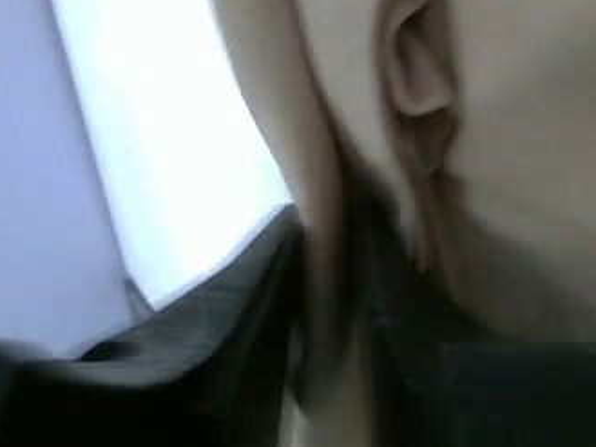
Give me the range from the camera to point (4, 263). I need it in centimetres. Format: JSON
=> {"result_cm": 58.8}
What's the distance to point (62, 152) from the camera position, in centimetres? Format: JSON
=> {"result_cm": 57.9}
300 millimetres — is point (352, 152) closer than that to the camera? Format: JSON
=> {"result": true}
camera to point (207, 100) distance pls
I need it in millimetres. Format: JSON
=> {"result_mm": 248}
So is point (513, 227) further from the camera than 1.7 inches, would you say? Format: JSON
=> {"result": true}
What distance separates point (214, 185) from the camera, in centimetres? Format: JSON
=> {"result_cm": 27.5}
